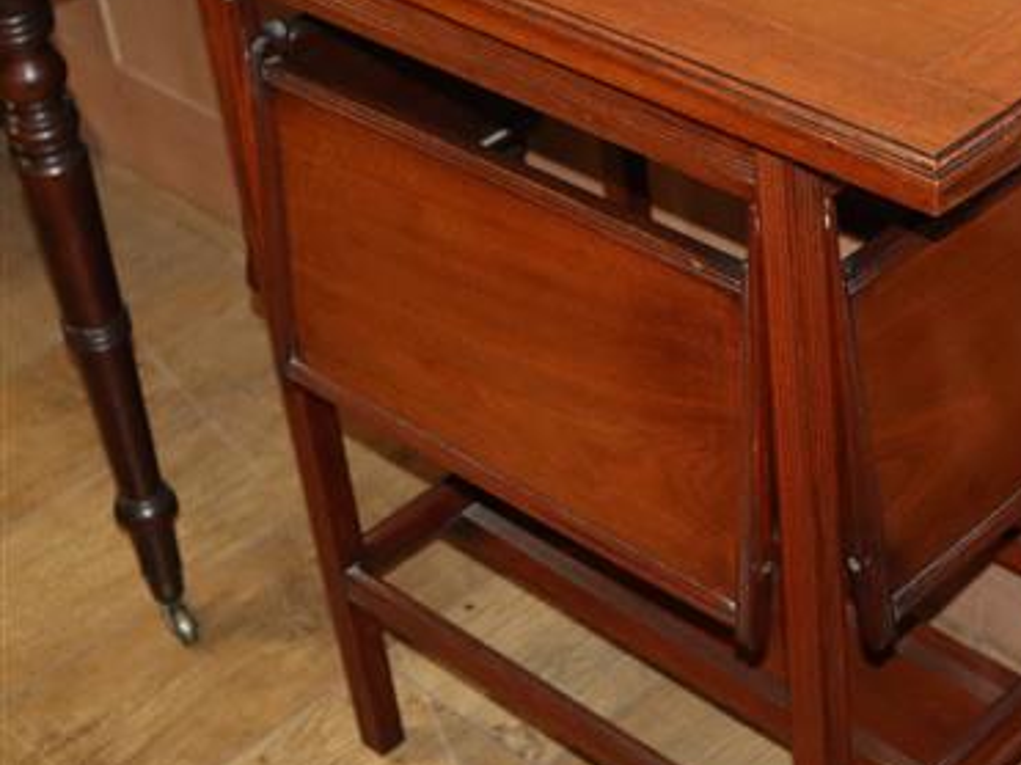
> How far away from the viewer does the hinged wooden panel at (521, 339) sit? (Unit: meters)
2.03
